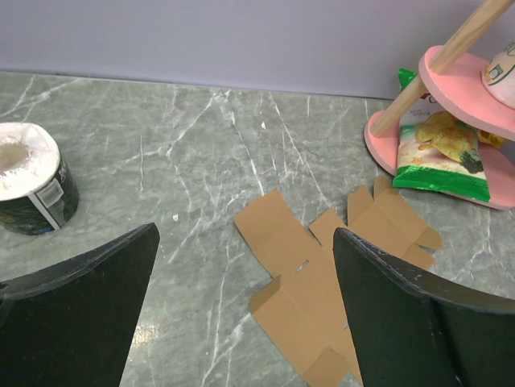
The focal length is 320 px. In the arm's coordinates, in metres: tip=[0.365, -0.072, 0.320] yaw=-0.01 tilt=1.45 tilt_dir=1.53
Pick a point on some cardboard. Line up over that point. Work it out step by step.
Cardboard: pixel (299, 310)
Going straight down, the gripper lands at: (184, 332)
Error right in the picture ~ 0.159 m
Error up in the picture ~ 0.040 m
Picture right, in the arm's axes = (cos(yaw), sin(yaw)) = (cos(-0.01), sin(-0.01)) = (1.000, -0.010)
Picture up, in the arm's axes = (-sin(yaw), cos(yaw)) = (0.010, 1.000)
Move = error right * picture right + error up * picture up = 0.159 * (1.000, -0.010) + 0.040 * (0.010, 1.000) = (0.159, 0.038) m
New position = tip + move = (0.365, -0.072) + (0.159, 0.038) = (0.524, -0.034) m
Length of the move = sqrt(0.159**2 + 0.038**2) = 0.163 m
Lined up before moving (within 0.02 m)? 0.163 >= 0.02, so no
